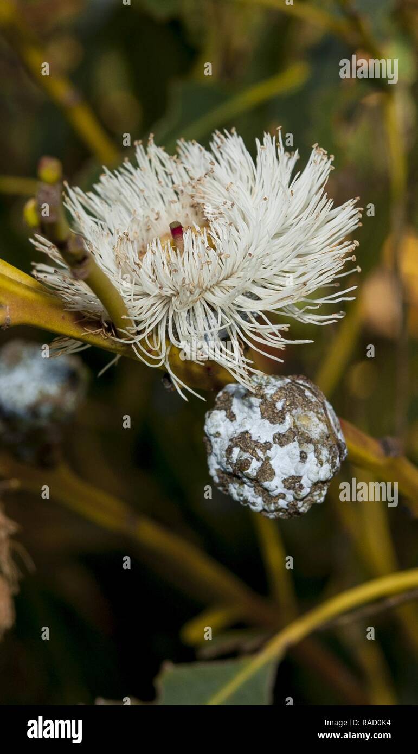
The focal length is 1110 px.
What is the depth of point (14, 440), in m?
0.234
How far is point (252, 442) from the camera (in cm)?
17.7
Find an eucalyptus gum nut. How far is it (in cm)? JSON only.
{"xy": [274, 445], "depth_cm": 17.6}
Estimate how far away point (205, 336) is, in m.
0.182
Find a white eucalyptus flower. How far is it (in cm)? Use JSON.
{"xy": [210, 249], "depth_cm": 17.7}
